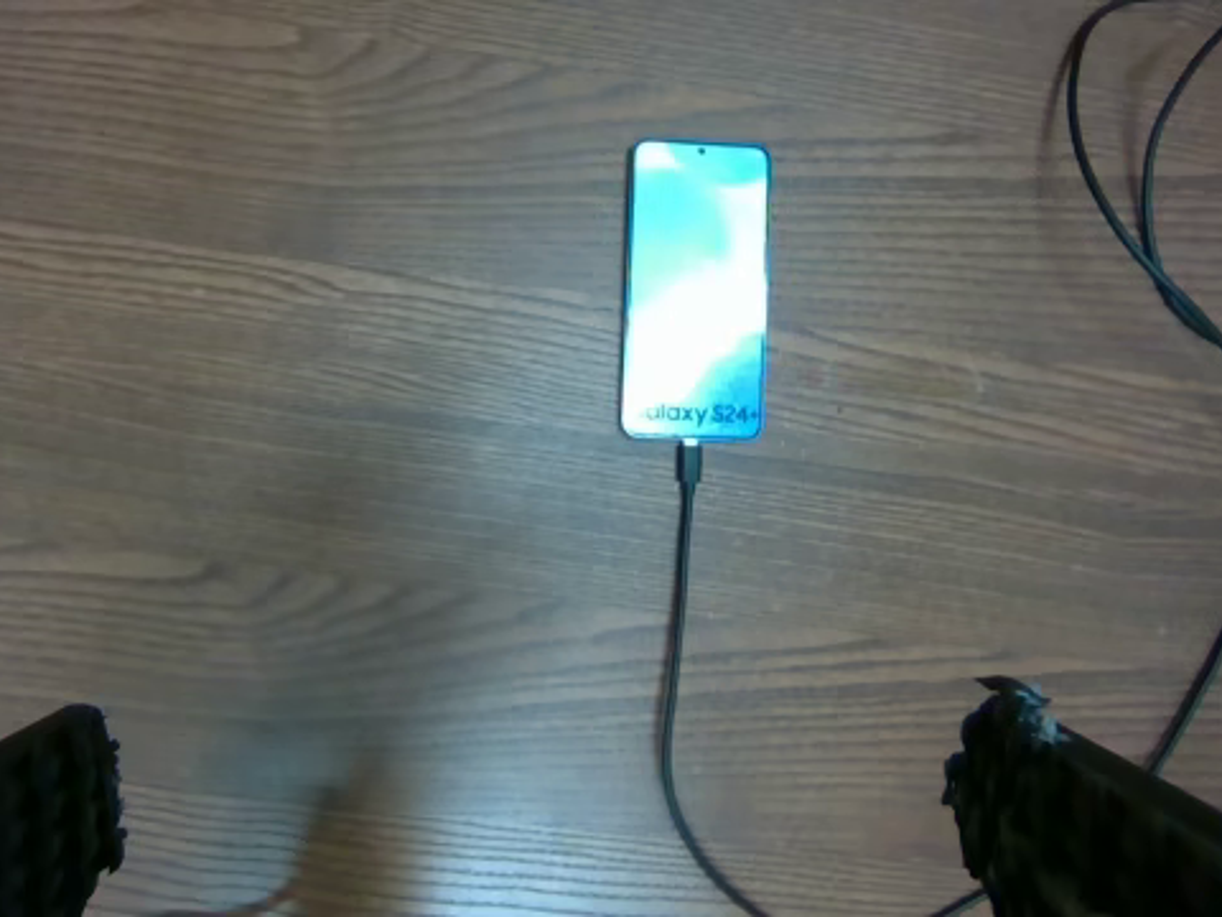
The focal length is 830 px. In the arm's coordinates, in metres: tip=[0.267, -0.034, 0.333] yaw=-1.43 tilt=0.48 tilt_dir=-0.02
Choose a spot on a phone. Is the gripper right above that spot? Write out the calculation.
Phone: at (701, 182)
Where the gripper would land: (455, 533)
Gap right in the image: about 0.127 m
Gap up in the image: about 0.187 m
Image right, in the arm's axes = (cos(yaw), sin(yaw)) = (cos(-1.43), sin(-1.43)) = (0.140, -0.990)
Image up, in the arm's axes = (-sin(yaw), cos(yaw)) = (0.990, 0.140)
Move = gap right * image right + gap up * image up = 0.127 * (0.140, -0.990) + 0.187 * (0.990, 0.140) = (0.203, -0.100) m
New position = tip + move = (0.267, -0.034) + (0.203, -0.100) = (0.470, -0.134) m
Length of the move = sqrt(0.203^2 + (-0.100)^2) = 0.226 m
Lined up (within 0.02 m)? 0.226 >= 0.02, so no
